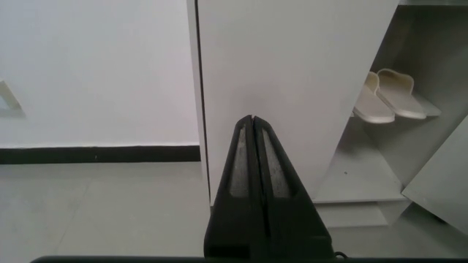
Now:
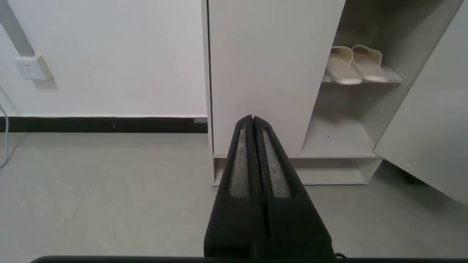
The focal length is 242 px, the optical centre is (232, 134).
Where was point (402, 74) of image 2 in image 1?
[440, 106]
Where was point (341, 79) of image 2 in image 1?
[369, 117]
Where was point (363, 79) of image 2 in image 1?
[396, 116]
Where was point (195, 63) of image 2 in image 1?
[187, 87]
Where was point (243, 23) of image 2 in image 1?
[247, 58]
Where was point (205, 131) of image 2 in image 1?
[201, 160]
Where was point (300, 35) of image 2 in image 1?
[323, 71]
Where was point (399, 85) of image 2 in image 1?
[436, 118]
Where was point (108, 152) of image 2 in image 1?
[88, 188]
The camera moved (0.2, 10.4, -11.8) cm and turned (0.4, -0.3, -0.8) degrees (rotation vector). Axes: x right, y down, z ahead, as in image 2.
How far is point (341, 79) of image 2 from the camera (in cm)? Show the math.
Match in image 1: (369, 117)
Lens distortion: small
Without the rotation = (369, 117) rotated by (-0.4, 0.3, 0.8) degrees = (371, 121)
Parallax in y = 121 - 79 = 42 px
Pixels from centre = 121 - 134 = -13 px
Depth = (focal length × move down - pixels from centre × move ahead) / parallax = (242 × 10.4 - (-13) × (-11.8)) / 42 = (2516.8 - 153.4) / 42 = 2363.4 / 42 = 56.3 cm
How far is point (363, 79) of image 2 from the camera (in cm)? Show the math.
Match in image 1: (396, 116)
Lens distortion: small
Without the rotation = (396, 116) rotated by (-0.4, 0.3, 0.8) degrees = (398, 120)
Parallax in y = 120 - 79 = 41 px
Pixels from centre = 120 - 134 = -14 px
Depth = (focal length × move down - pixels from centre × move ahead) / parallax = (242 × 10.4 - (-14) × (-11.8)) / 41 = (2516.8 - 165.2) / 41 = 2351.6 / 41 = 57.4 cm
